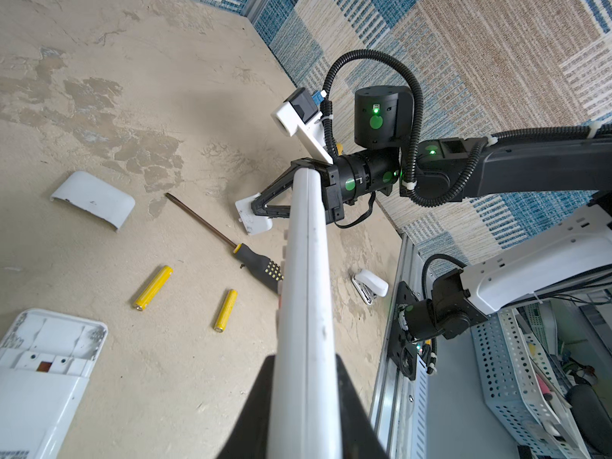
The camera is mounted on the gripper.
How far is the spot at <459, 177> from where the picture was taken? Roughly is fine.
12 in
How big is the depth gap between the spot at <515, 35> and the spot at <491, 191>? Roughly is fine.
7 in
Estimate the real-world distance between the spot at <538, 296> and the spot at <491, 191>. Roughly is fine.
8 in
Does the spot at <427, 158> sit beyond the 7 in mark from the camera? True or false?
True
